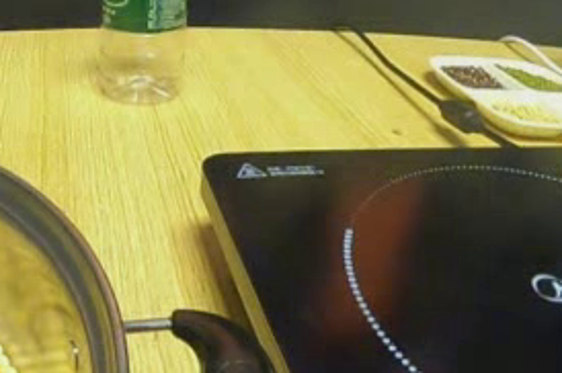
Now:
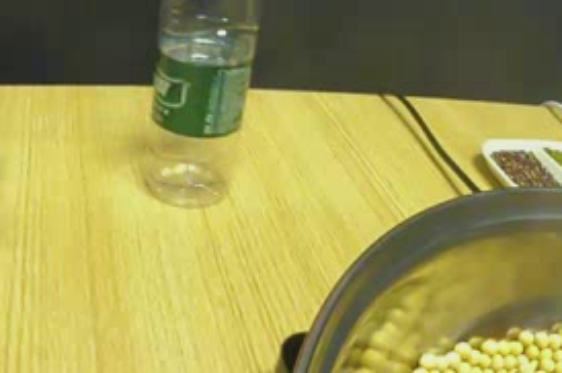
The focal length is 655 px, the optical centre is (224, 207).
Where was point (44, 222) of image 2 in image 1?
[6, 118]
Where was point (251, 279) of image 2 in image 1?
[200, 159]
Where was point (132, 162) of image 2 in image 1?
[90, 77]
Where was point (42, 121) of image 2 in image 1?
[10, 53]
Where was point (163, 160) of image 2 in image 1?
[118, 74]
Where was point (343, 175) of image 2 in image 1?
[292, 83]
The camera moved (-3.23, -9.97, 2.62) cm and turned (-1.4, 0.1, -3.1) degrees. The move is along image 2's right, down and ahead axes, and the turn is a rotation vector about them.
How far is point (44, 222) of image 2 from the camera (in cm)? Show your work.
Same point in image 1: (6, 118)
Lens distortion: too large to triangulate
Depth by eye ≈ 42.2 cm
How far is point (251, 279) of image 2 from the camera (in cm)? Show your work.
Same point in image 1: (200, 159)
Lens distortion: too large to triangulate
Depth by eye ≈ 40.1 cm
